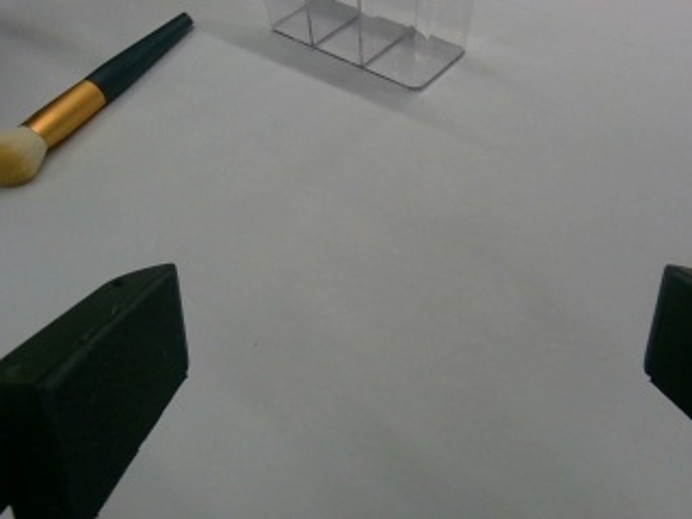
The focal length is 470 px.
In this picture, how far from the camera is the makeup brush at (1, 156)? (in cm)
Somewhere near 23.2 centimetres.
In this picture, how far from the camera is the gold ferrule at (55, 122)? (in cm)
Somewhere near 25.3 centimetres.
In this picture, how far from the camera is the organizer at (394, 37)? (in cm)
Somewhere near 26.2 centimetres.
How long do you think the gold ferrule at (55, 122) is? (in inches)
Approximately 1.7 inches.
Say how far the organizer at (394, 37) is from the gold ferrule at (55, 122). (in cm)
approx 19.1 centimetres
